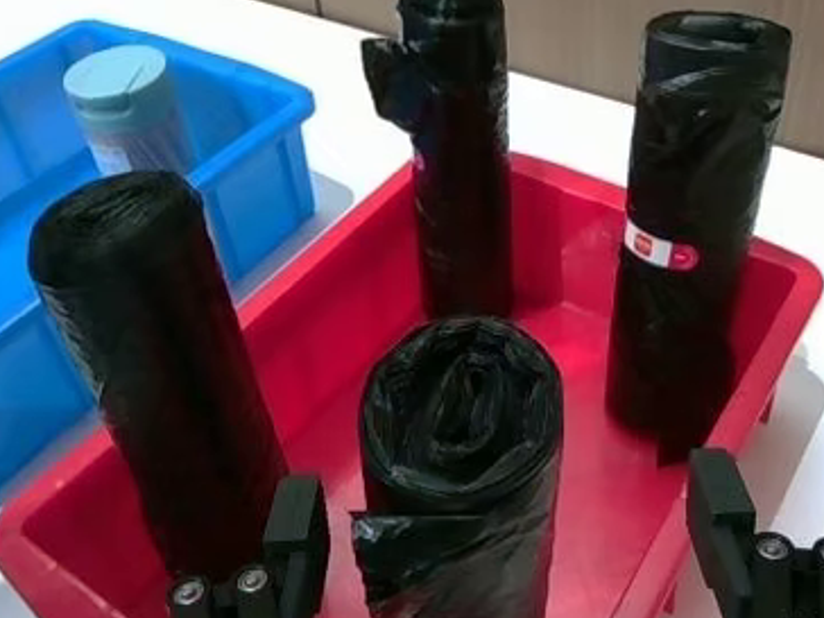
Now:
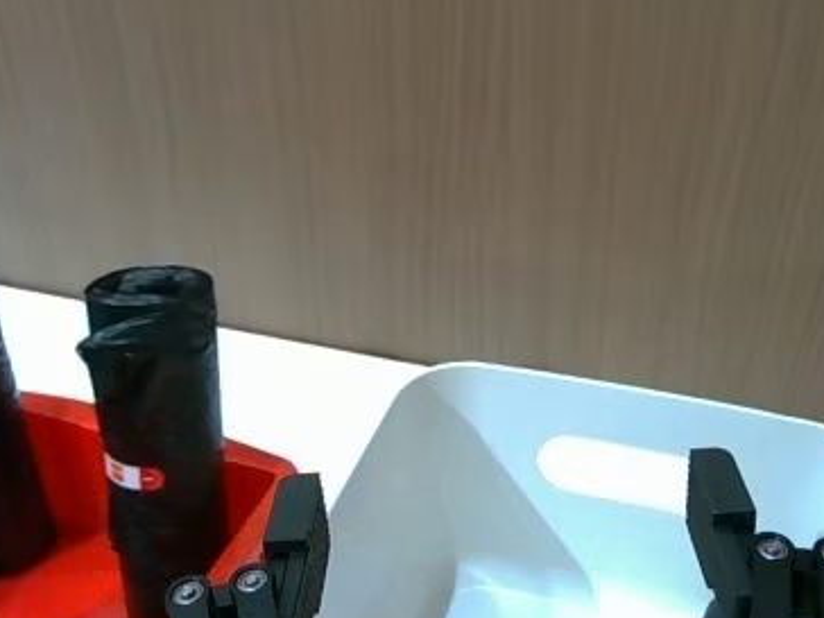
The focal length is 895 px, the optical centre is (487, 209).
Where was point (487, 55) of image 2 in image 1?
out of view
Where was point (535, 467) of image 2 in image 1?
out of view
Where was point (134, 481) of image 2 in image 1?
[663, 257]
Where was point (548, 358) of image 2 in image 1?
out of view
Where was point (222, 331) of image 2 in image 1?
hidden
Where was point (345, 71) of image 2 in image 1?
out of view
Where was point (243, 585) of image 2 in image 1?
on the gripper
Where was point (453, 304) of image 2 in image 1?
out of view
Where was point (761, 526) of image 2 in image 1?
out of view
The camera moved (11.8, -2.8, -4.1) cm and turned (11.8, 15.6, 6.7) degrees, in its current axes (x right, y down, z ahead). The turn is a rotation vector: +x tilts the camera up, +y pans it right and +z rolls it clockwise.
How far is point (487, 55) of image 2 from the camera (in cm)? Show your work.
Match in image 1: out of view, so can't triangulate
Estimated depth ≈ 45.9 cm
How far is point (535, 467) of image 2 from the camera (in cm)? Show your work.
Match in image 1: out of view, so can't triangulate
Estimated depth ≈ 38.3 cm
